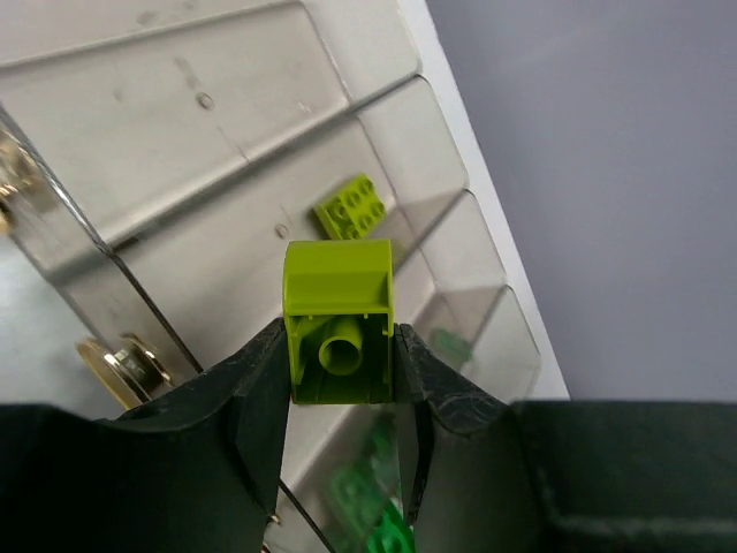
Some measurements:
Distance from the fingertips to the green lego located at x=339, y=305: 21 mm.
